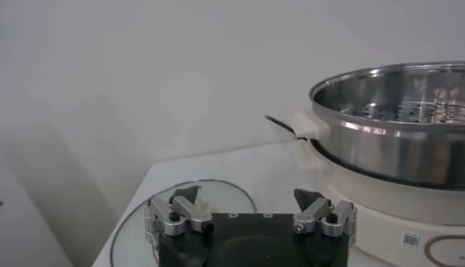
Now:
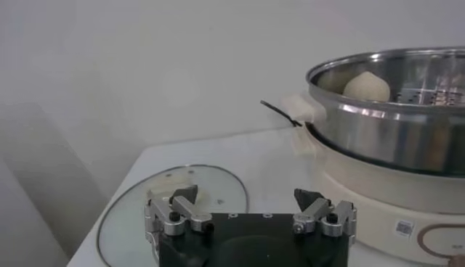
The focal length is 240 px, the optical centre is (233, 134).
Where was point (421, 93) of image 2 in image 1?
[421, 105]
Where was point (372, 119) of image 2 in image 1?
[374, 136]
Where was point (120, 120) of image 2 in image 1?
[129, 137]
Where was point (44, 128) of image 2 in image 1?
[56, 146]
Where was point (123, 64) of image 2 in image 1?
[131, 83]
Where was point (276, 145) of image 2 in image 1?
[281, 158]
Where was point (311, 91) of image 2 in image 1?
[314, 108]
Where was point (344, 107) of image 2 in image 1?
[347, 124]
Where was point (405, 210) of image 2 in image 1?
[410, 222]
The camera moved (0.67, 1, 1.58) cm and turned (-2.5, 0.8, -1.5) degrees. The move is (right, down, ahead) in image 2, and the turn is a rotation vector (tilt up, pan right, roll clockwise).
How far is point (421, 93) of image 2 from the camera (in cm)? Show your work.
Same point in image 1: (421, 105)
Lens distortion: small
Corrected for the turn = (421, 105) rotated by (2.5, -0.8, 1.5) degrees = (418, 100)
Parallax in y = 100 - 93 = 7 px, too small to triangulate
Depth ≈ 40.8 cm
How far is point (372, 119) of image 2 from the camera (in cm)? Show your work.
Same point in image 1: (374, 136)
Lens distortion: small
Corrected for the turn = (374, 136) rotated by (2.5, -0.8, 1.5) degrees = (370, 129)
Parallax in y = 129 - 119 = 10 px
Pixels from centre = 129 - 134 = -5 px
Depth = (focal length × move down - pixels from centre × move ahead) / parallax = (240 × 1 - (-5) × 1.58) / 10 = (240 - (-7.9)) / 10 = 247.9 / 10 = 24.8 cm
